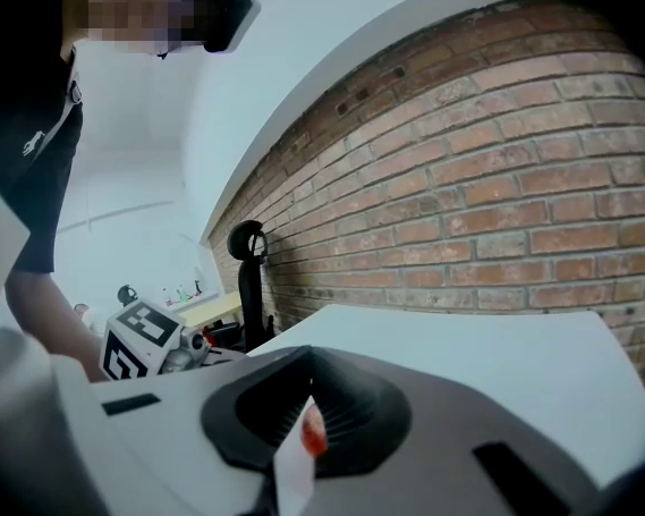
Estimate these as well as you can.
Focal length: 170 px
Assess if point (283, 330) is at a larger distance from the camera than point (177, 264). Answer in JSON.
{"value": false}
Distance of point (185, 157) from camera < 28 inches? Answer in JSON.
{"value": false}
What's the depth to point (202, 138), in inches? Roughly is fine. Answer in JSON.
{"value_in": 38}
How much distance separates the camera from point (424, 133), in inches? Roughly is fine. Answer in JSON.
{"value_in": 12}
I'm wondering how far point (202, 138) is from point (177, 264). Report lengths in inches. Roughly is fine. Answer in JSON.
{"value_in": 57}
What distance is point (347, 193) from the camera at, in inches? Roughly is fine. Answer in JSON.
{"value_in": 19}
